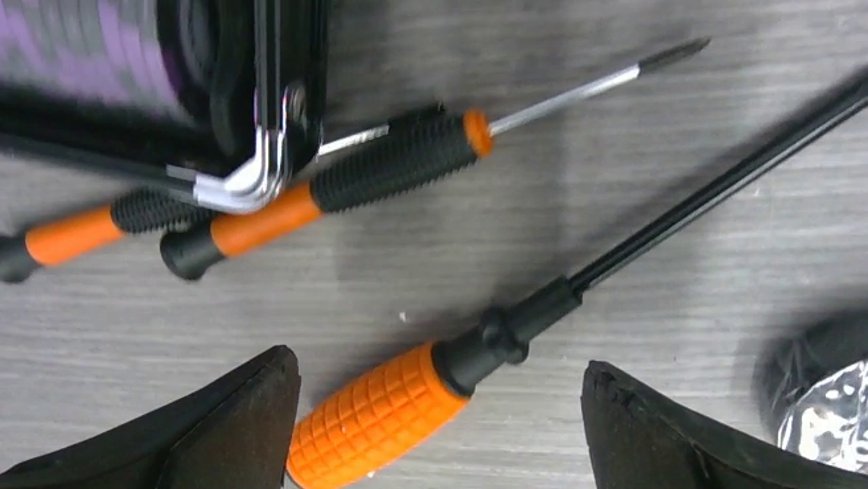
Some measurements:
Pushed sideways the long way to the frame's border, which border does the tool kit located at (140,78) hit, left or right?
Right.

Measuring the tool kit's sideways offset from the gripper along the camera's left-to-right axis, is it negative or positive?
Negative.

